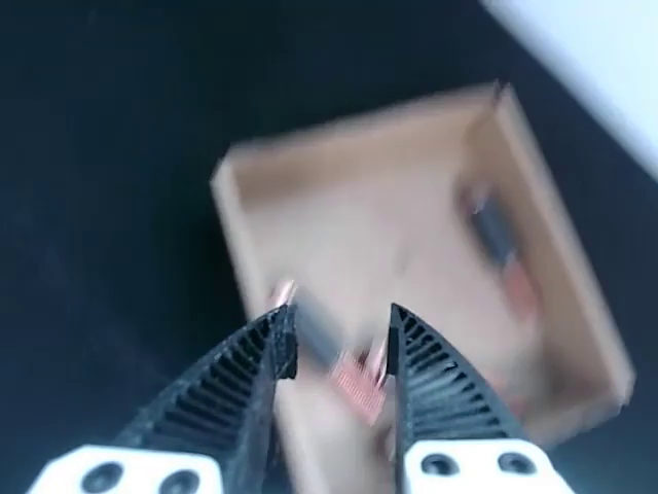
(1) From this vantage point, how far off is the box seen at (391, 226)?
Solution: It's 28.2 cm away.
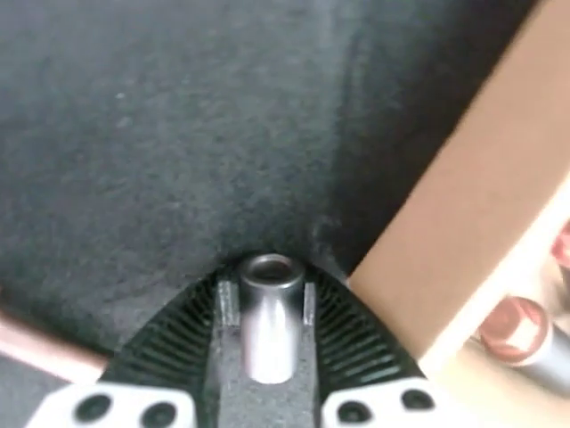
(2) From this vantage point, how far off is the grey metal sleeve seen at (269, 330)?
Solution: It's 12.0 cm away.
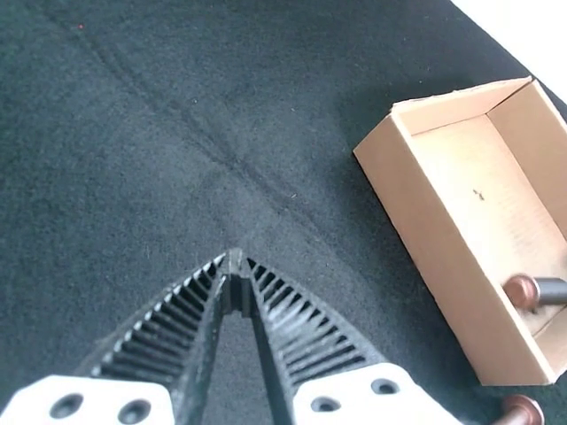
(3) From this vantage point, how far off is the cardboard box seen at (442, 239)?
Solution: It's 20.1 cm away.
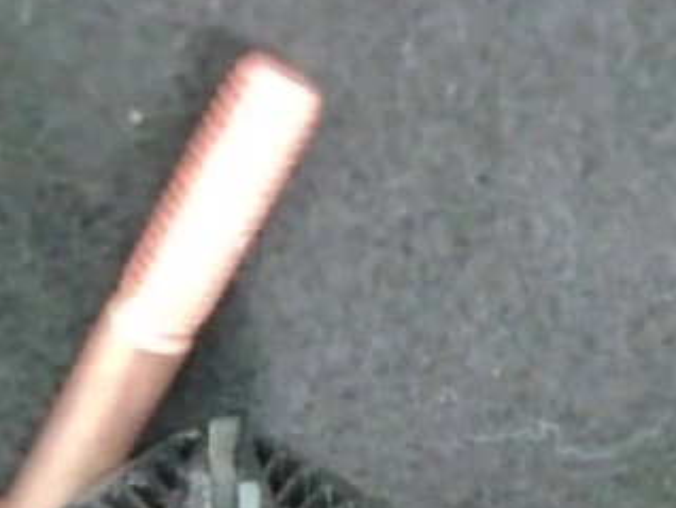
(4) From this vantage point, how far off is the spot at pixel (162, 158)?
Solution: It's 11.3 cm away.
